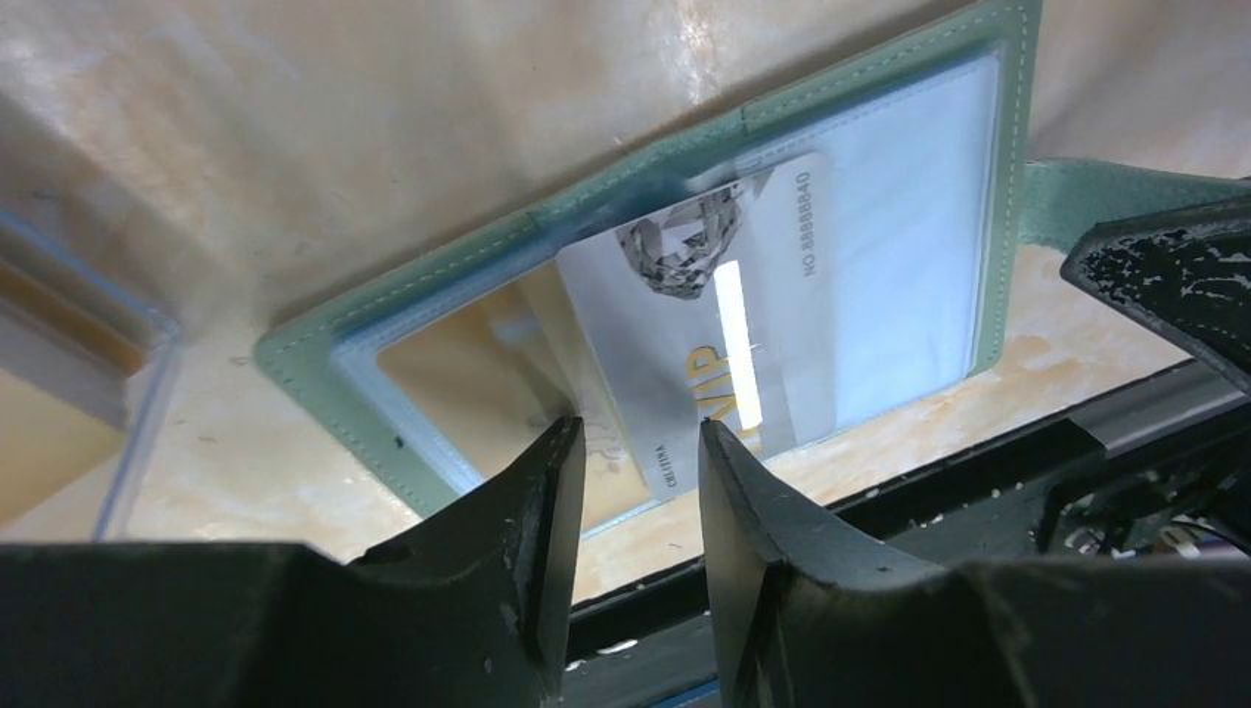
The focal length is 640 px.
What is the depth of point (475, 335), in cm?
13.0
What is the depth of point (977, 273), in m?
0.161
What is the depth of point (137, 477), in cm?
13.5
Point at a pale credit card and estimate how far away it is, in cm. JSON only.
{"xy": [701, 288], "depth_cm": 13.6}
